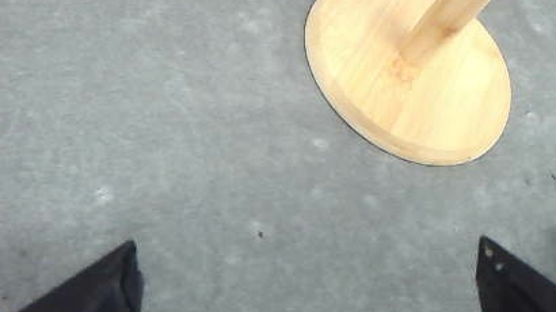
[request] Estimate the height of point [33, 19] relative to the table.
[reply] 0.0 centimetres
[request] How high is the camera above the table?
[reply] 29.3 centimetres
